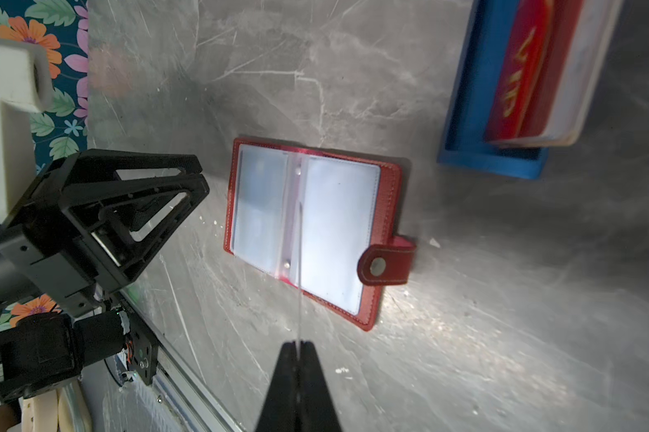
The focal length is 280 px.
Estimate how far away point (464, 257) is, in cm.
15.2
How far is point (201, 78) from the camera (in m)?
0.297
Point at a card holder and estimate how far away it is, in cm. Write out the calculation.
Pixel: (312, 201)
Edges: (306, 294), (332, 153)
Apparent size = sqrt((332 - 306)^2 + (294 - 153)^2) = 143 px
Physical size ≈ 10.5 cm
Distance = focal length * physical size / apparent size = 280 * 10.5 / 143 = 20.6 cm
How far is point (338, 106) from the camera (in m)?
0.195
